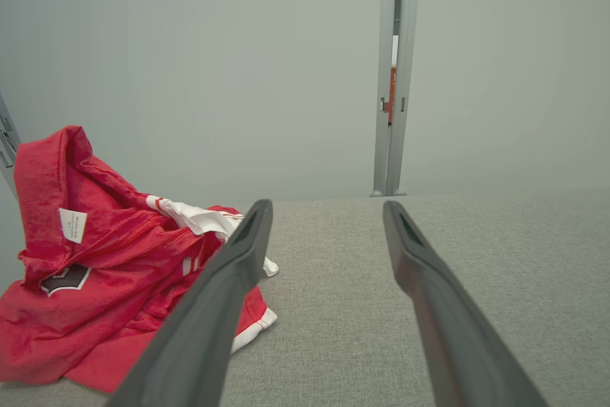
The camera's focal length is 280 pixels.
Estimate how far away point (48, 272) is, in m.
0.226
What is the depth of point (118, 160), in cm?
74.1
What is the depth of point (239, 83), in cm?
67.0
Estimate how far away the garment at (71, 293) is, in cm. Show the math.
Actual span ~ 18.2 cm
Edges: (24, 383), (130, 184)
Span in pixels = sqrt((130 - 24)**2 + (383 - 184)**2) = 225 px
Distance from the camera = focal length * actual span / span in pixels = 280 * 18.2 / 225 = 22.6 cm
